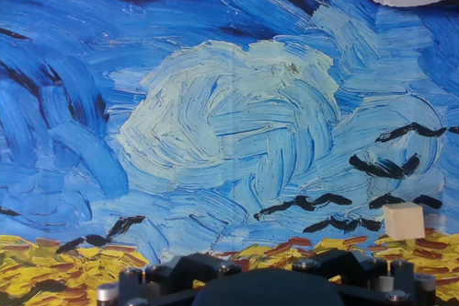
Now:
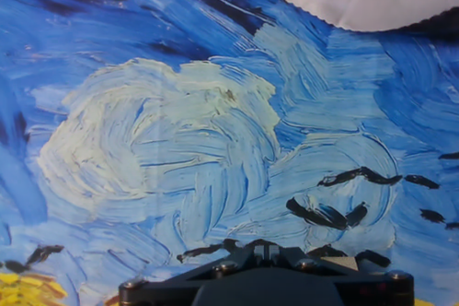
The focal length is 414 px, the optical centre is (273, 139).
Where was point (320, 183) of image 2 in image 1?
[377, 140]
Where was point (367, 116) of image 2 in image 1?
[413, 79]
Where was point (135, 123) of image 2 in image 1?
[210, 98]
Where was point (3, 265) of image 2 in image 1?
[84, 240]
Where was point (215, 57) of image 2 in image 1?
[279, 36]
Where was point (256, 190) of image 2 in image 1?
[321, 150]
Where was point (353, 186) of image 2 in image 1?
[406, 140]
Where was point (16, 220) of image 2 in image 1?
[96, 196]
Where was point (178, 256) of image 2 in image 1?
[255, 215]
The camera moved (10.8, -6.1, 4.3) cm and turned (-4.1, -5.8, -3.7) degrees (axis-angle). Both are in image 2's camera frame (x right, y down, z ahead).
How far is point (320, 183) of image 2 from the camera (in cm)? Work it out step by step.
Same point in image 1: (377, 140)
Lens distortion: small
Corrected for the turn = (377, 140) rotated by (4.1, 5.8, 3.7) degrees = (424, 118)
Shift in x = 424 - 320 = 104 px
Pixels from centre = 424 - 273 = 151 px
Depth = (focal length * move right - pixels from centre * move ahead) / shift = (414 * 10.8 - 151 * 4.3) / 104 = (4471.2 - 649.3) / 104 = 3821.9 / 104 = 36.7 cm
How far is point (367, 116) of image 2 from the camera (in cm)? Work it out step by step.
Same point in image 1: (413, 79)
Lens distortion: small
Corrected for the turn = (413, 79) rotated by (4.1, 5.8, 3.7) degrees = (468, 56)
Shift in x = 468 - 367 = 101 px
Pixels from centre = 468 - 273 = 195 px
Depth = (focal length * move right - pixels from centre * move ahead) / shift = (414 * 10.8 - 195 * 4.3) / 101 = (4471.2 - 838.5) / 101 = 3632.7 / 101 = 36.0 cm
